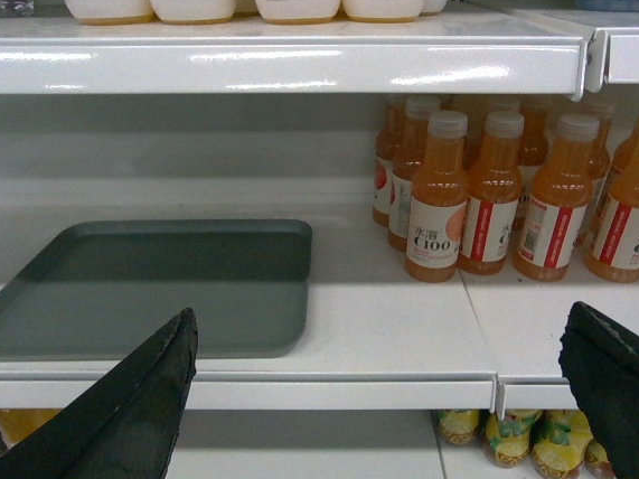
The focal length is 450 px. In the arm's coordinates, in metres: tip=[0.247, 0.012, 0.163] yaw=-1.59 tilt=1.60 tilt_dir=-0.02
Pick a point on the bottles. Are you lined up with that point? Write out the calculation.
Bottles: at (498, 205)
Where the gripper would land, going straight down: below the picture
Offset right in the picture ≈ 0.167 m
Offset up in the picture ≈ 0.376 m
Picture right, in the arm's axes = (cos(yaw), sin(yaw)) = (cos(-1.59), sin(-1.59)) = (-0.019, -1.000)
Picture up, in the arm's axes = (-sin(yaw), cos(yaw)) = (1.000, -0.019)
Move = offset right * picture right + offset up * picture up = 0.167 * (-0.019, -1.000) + 0.376 * (1.000, -0.019) = (0.373, -0.174) m
Goal = tip + move = (0.247, 0.012) + (0.373, -0.174) = (0.620, -0.162) m
Length of the move = sqrt(0.373^2 + (-0.174)^2) = 0.412 m
Lined up (within 0.02 m)? 0.412 >= 0.02, so no
